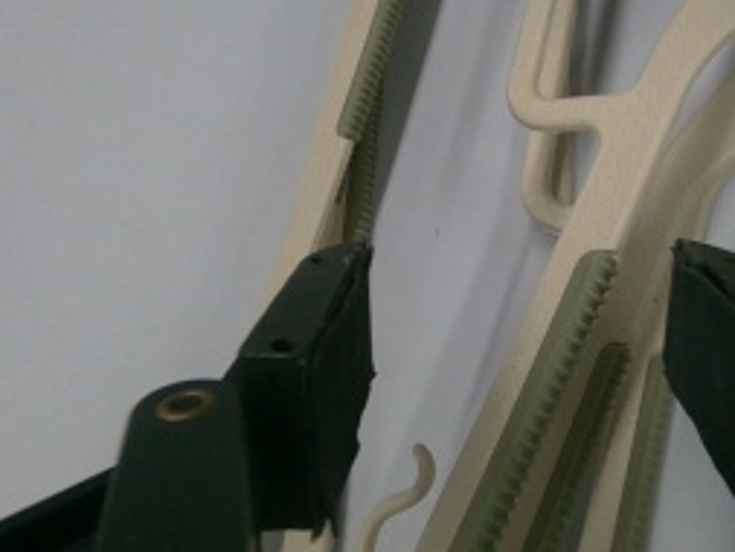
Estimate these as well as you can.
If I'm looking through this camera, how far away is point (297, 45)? 19.1 cm
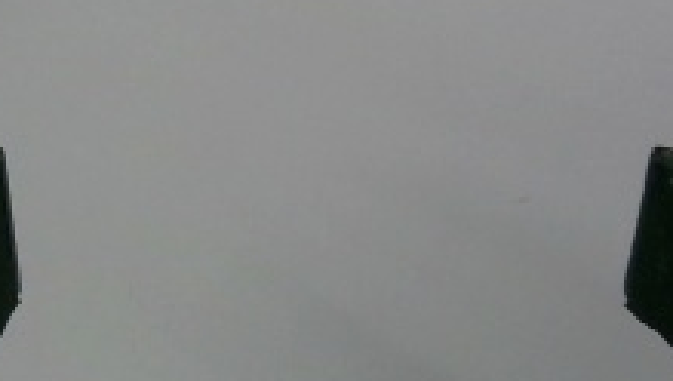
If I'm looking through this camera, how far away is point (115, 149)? 29.3 cm
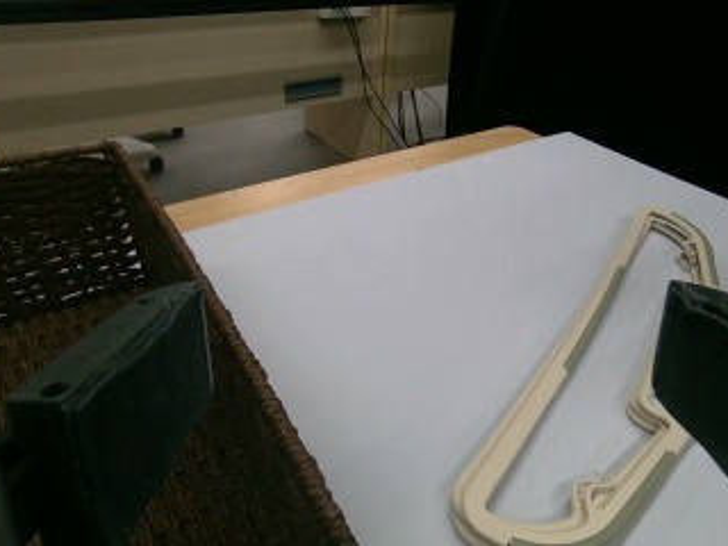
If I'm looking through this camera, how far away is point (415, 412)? 31.2 cm
